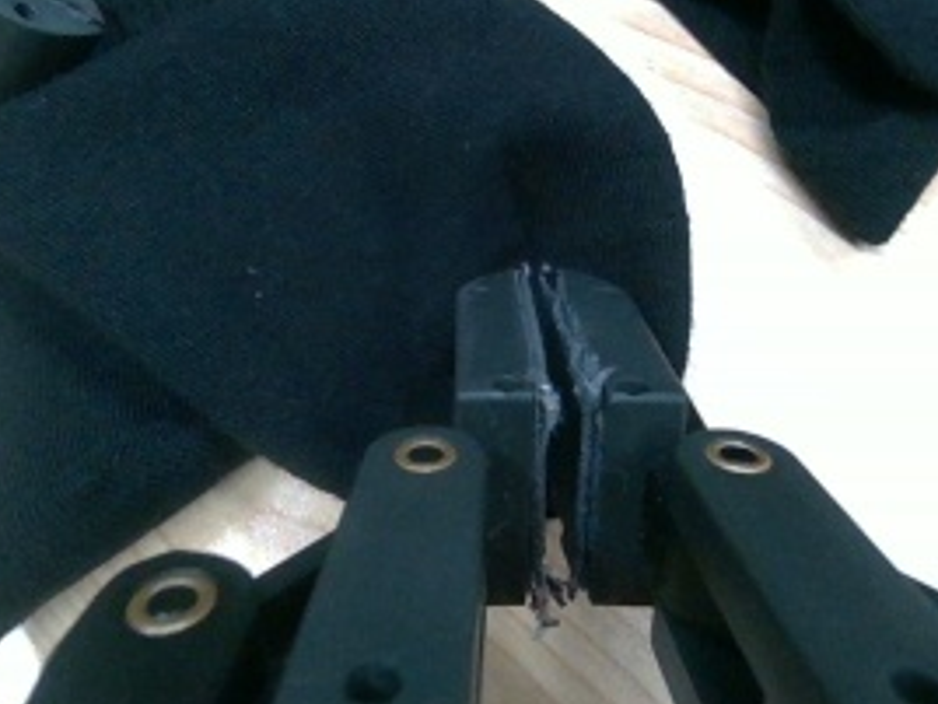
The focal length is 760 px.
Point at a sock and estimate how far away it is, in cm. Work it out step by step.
Pixel: (211, 222)
Edges: (128, 41), (309, 478)
Apparent size = √((309 - 128)² + (478 - 41)²) = 473 px
Real size ≈ 6.1 cm
Distance = focal length · real size / apparent size = 760 · 6.1 / 473 = 9.8 cm
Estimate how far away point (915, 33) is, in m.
0.122
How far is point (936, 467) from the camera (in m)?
0.110
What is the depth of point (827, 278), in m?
0.123
